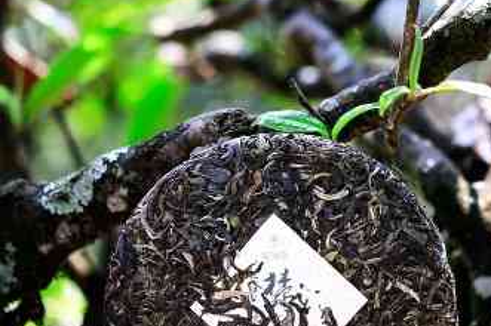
the round puer tea cake at 279,308 camera distance = 0.936 meters
